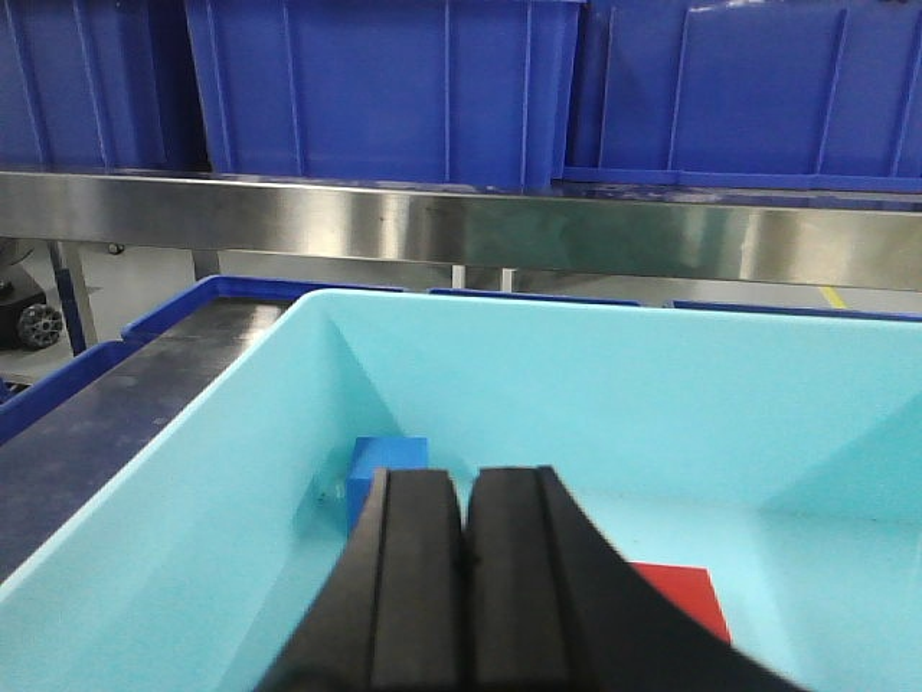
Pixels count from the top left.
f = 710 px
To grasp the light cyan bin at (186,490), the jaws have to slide left.
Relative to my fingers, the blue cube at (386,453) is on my left.
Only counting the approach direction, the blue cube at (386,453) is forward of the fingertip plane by 18.4 centimeters.
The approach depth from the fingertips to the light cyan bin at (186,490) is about 10.1 centimeters.
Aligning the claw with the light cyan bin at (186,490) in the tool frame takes 9.1 centimeters to the left and 6.7 centimeters down.
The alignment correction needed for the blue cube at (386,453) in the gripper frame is 3.3 centimeters to the left and 10.4 centimeters down.
